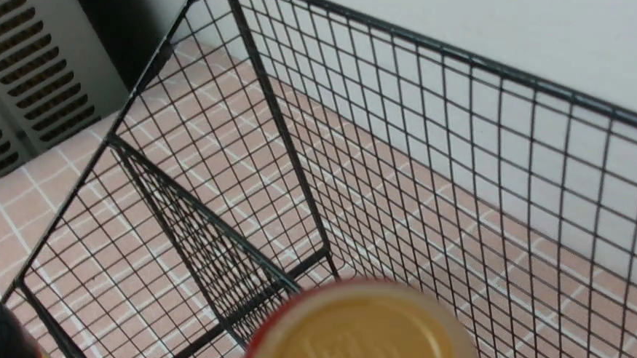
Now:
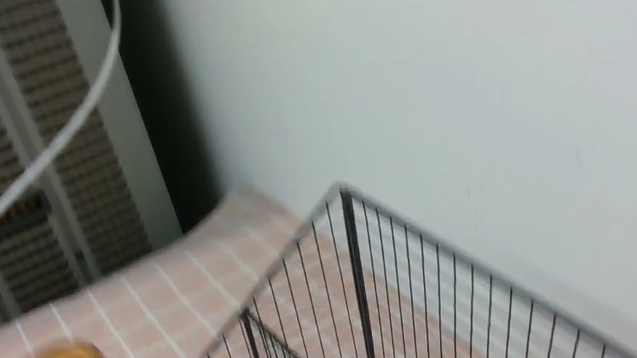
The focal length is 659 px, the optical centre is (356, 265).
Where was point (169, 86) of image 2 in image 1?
out of view
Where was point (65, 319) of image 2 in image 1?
[2, 199]
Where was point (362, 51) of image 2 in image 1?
out of view
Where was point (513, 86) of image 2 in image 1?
out of view
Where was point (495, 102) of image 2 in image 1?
out of view
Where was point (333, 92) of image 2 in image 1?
out of view
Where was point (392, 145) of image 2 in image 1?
out of view
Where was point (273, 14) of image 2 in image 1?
out of view
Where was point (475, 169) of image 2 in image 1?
out of view
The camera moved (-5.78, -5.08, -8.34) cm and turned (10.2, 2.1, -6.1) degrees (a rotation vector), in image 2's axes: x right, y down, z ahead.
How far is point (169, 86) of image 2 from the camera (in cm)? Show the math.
In image 1: out of view, so can't triangulate
Depth by eye ~ 103.5 cm
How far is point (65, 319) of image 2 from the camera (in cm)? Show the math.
In image 1: (2, 199)
Lens distortion: small
Corrected for the turn = (2, 199) rotated by (-10.2, -2.1, 6.1) degrees = (-24, 277)
Disparity in x = -24 - 65 = -89 px
Pixels from centre = -24 - 356 = -380 px
Depth = (focal length * move right - pixels from centre * move ahead) / disparity = (659 * (-5.78) - (-380) * (-8.34)) / (-89) = (-3809.02 - 3169.2) / (-89) = -6978.22 / (-89) = 78.4 cm
